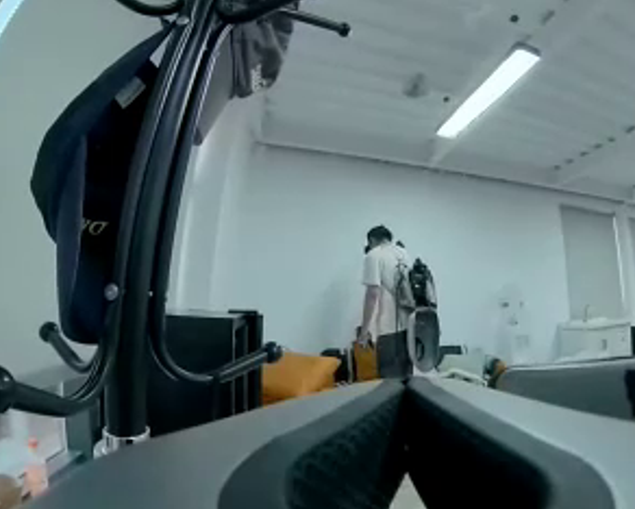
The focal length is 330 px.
For this image, is the camera closer to point (266, 207) or not, when compared with point (198, 103)?
No.
If I'm looking through this camera, how far away is point (281, 390)?
1.57 metres.
Give me the range from the camera to point (379, 103).
2.80 metres.
